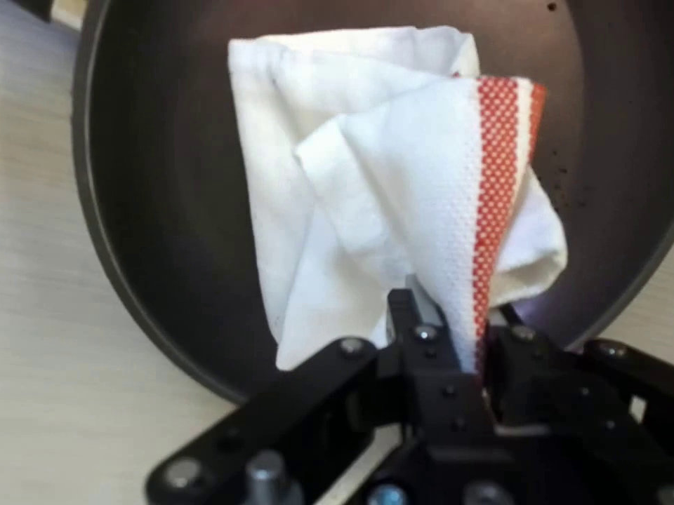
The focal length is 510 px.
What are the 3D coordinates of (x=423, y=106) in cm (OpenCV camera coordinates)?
(2.2, -3.8, 13.4)

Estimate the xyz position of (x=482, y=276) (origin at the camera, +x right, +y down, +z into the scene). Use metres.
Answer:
(0.037, 0.006, 0.128)

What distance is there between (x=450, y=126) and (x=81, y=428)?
296 mm

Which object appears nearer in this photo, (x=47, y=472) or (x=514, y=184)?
(x=514, y=184)

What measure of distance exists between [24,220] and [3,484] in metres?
0.176

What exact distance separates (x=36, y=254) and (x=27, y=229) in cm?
1.4

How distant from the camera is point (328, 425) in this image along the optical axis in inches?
4.15

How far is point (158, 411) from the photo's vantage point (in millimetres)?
321

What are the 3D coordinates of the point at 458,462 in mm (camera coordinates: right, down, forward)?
(19, 32, 79)

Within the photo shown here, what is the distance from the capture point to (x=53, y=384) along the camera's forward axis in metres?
0.299

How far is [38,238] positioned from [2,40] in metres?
0.092

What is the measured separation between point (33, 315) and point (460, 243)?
24.2cm

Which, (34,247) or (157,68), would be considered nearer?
(157,68)

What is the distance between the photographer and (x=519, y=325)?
0.437 ft

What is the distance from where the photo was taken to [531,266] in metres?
0.142

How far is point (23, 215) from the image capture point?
0.844ft

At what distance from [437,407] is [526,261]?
58 mm

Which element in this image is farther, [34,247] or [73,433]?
[73,433]

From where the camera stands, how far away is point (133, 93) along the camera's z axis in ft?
0.685

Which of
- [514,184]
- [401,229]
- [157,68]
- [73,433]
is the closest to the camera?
[514,184]

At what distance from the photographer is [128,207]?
207 millimetres

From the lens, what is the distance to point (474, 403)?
3.73 inches

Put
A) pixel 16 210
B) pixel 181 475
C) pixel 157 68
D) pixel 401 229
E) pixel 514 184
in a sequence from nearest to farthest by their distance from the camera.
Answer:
pixel 181 475 → pixel 514 184 → pixel 401 229 → pixel 157 68 → pixel 16 210
